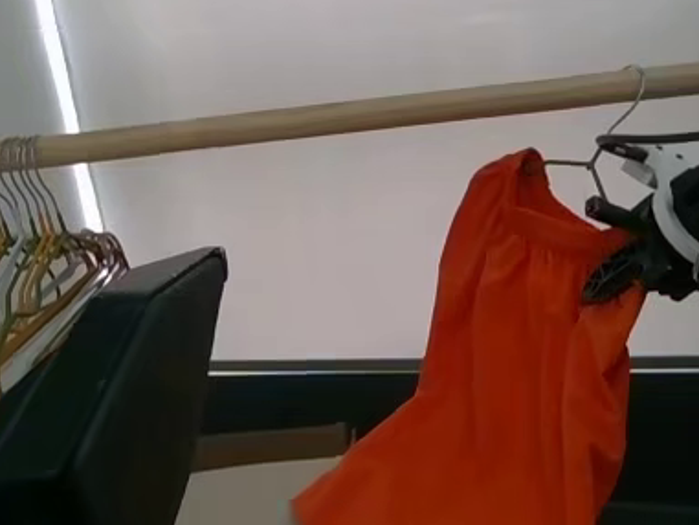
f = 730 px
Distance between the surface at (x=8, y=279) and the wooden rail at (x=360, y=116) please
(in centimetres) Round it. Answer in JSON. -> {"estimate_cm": 37}
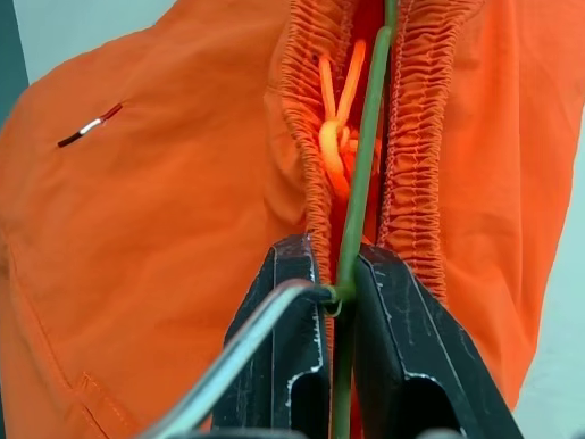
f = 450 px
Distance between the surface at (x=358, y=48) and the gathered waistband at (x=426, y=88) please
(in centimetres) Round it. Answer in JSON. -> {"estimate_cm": 2}
